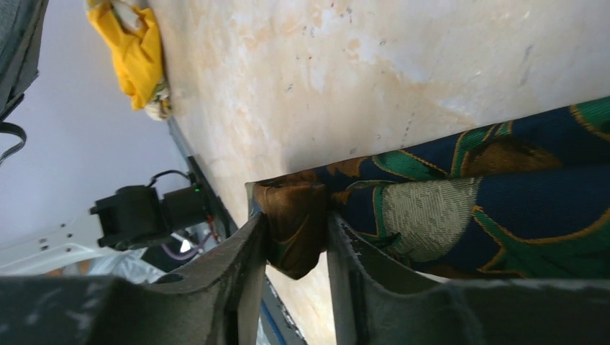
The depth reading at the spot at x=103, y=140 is 661 millimeters.
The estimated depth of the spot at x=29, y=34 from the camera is 133 millimeters.
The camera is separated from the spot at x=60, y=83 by 570 millimeters.
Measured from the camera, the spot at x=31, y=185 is 630 millimeters away.
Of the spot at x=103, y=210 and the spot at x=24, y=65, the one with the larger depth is the spot at x=103, y=210.
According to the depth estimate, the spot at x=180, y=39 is 388 millimeters from the camera.
